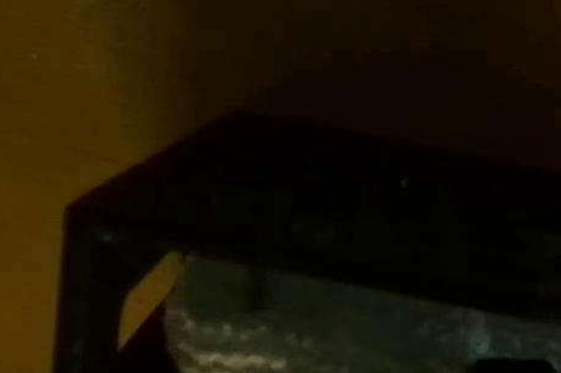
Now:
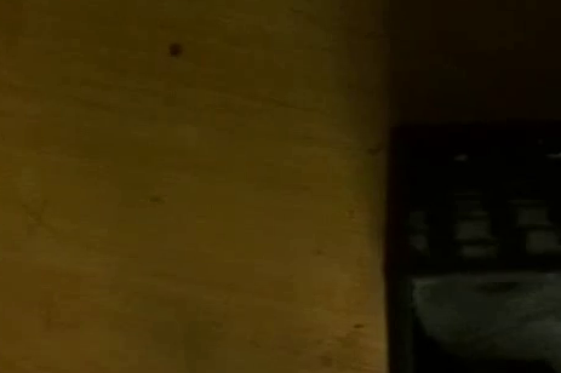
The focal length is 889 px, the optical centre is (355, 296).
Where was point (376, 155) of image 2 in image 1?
hidden
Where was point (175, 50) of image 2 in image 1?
out of view
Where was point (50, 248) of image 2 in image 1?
out of view
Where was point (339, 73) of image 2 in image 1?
[162, 124]
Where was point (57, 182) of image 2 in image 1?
out of view
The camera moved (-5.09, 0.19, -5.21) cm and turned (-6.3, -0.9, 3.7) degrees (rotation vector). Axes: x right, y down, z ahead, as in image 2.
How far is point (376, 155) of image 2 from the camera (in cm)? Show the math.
Match in image 1: hidden, so can't triangulate
Depth: about 31.8 cm
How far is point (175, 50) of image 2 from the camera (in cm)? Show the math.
Match in image 1: out of view, so can't triangulate
Depth: about 30.5 cm
